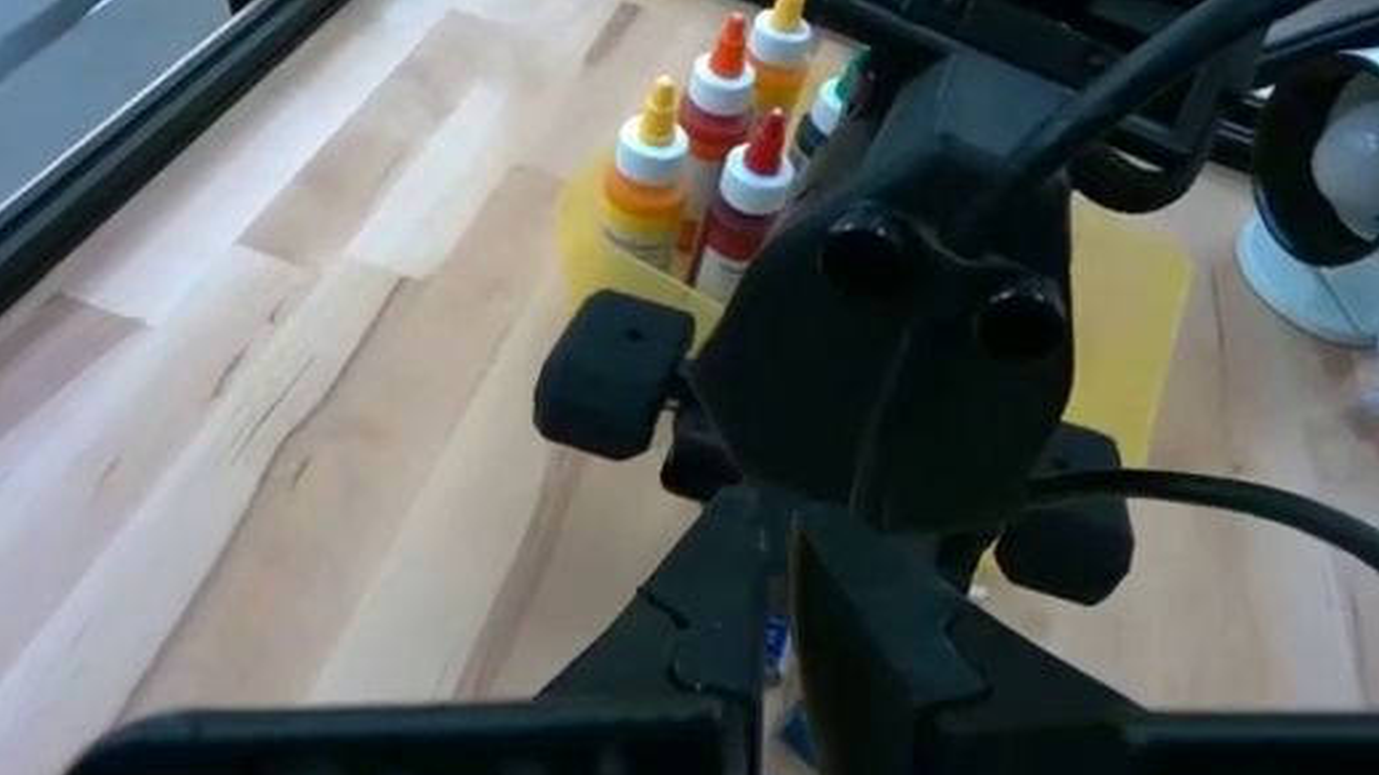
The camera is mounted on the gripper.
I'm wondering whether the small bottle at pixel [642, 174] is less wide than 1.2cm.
No
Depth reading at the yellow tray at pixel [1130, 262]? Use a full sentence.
Relative to the camera, the yellow tray at pixel [1130, 262] sits at a depth of 44.1cm.
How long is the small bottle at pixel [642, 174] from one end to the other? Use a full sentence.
The object referred to as the small bottle at pixel [642, 174] is roughly 7.1cm long.
